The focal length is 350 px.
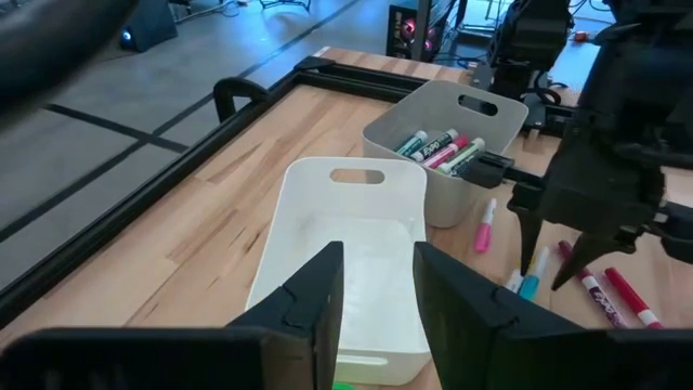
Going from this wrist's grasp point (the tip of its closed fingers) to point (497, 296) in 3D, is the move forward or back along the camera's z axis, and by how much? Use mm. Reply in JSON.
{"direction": "back", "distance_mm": 39}

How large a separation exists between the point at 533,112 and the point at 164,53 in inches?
130.99

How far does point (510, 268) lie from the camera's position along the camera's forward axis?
363 millimetres

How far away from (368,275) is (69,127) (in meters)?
2.63

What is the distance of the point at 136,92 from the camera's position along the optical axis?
251.5 cm

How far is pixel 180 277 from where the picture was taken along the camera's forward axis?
357 millimetres

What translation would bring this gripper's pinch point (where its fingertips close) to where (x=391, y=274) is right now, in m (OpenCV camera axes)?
(0.033, 0.058, 0.245)

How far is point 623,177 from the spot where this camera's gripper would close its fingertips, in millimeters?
199

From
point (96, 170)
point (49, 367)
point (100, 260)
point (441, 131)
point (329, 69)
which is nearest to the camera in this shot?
point (49, 367)

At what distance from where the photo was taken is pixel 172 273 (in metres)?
0.36

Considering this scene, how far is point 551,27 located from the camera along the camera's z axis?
1.474 ft

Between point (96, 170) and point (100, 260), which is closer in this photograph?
point (100, 260)

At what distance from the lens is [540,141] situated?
1.739 feet

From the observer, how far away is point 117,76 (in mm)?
2726

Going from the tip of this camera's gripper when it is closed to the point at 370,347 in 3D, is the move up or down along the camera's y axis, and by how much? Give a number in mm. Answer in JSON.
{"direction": "down", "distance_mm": 109}

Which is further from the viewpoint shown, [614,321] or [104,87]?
[104,87]

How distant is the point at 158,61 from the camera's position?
2920mm

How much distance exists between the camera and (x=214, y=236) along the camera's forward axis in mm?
397

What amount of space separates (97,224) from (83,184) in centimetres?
178.7

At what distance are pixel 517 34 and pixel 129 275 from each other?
0.55m

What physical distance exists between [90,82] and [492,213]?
3.21 m

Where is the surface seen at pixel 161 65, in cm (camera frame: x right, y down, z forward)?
(-152.9, -108.9, 284.7)

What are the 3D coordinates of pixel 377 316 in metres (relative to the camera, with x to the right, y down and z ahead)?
(0.026, 0.109, 0.323)

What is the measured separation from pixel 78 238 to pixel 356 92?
0.47m

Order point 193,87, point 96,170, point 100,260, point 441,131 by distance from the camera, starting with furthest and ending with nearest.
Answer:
point 193,87 > point 96,170 > point 441,131 > point 100,260

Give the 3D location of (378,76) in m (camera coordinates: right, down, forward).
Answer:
(0.056, -0.231, 0.662)

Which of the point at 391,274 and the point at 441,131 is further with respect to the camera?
the point at 441,131
